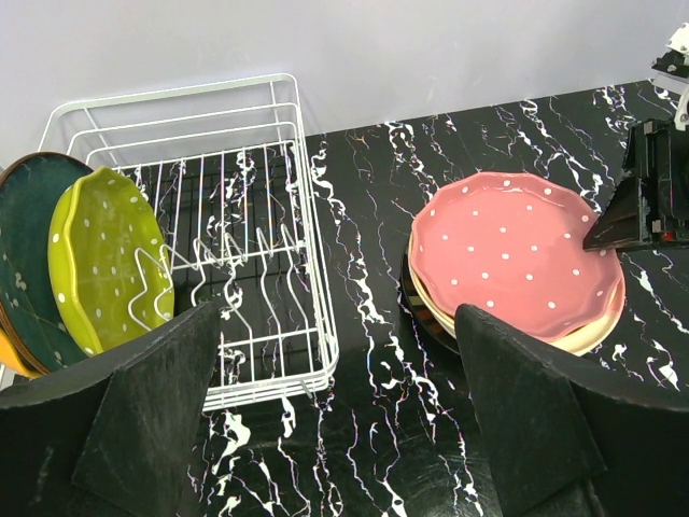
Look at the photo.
Which way should the camera turn, left or right, for the pink plate at pixel (498,236) to still be visible after whatever is at the centre of the current view has left the frame?
=> right
Relative to the pink plate at pixel (498,236), is steering to the left a move away from or toward it?
=> away from
